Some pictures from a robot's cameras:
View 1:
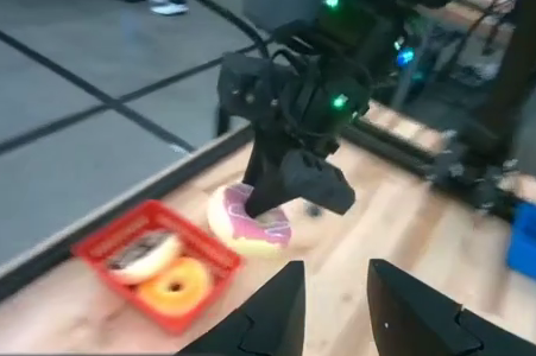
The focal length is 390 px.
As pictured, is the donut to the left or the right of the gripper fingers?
left
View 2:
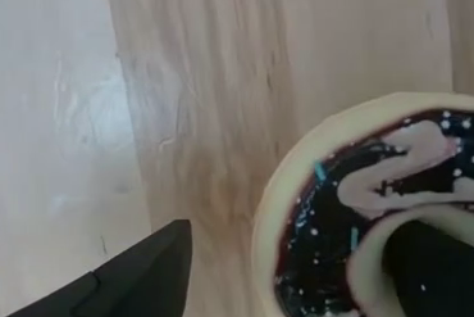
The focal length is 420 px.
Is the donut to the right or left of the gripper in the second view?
right
